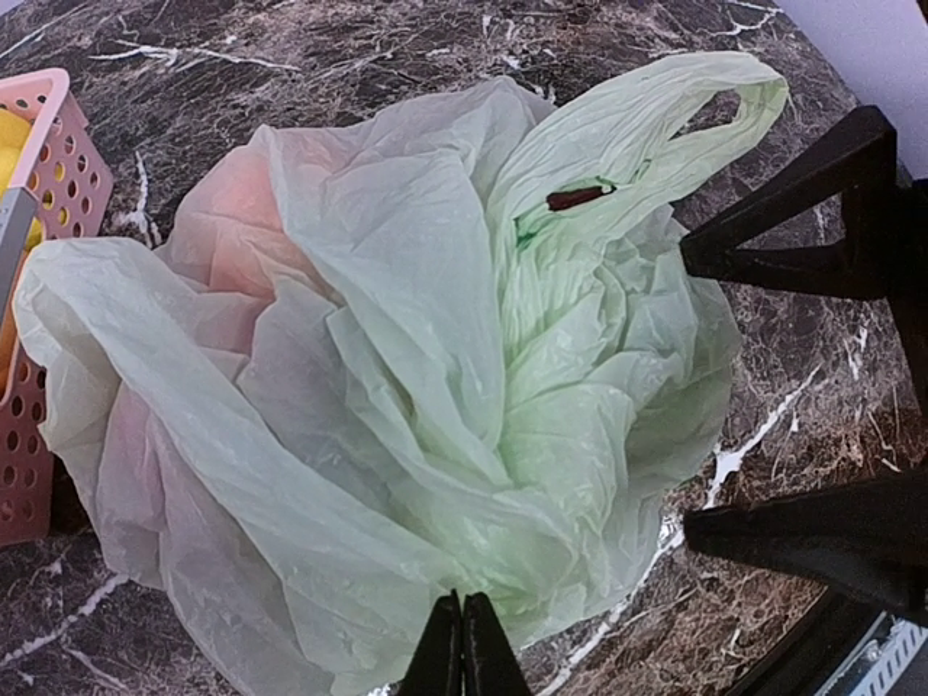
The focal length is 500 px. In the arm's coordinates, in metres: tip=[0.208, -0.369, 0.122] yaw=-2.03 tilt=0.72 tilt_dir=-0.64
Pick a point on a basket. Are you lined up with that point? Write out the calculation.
Basket: at (41, 160)
Going straight down, the gripper lands at: (420, 555)
Gap right in the image ≈ -0.168 m
Gap up in the image ≈ 0.147 m
Image right, in the arm's axes = (cos(yaw), sin(yaw)) = (cos(-2.03), sin(-2.03)) = (-0.443, -0.896)
Image up, in the arm's axes = (-sin(yaw), cos(yaw)) = (0.896, -0.443)
Move = gap right · image right + gap up · image up = -0.168 · (-0.443, -0.896) + 0.147 · (0.896, -0.443) = (0.206, 0.085) m
New position = tip + move = (0.208, -0.369) + (0.206, 0.085) = (0.414, -0.284) m
Length of the move = √(0.206² + 0.085²) = 0.223 m
Lined up (within 0.02 m)? 0.223 ≥ 0.02, so no
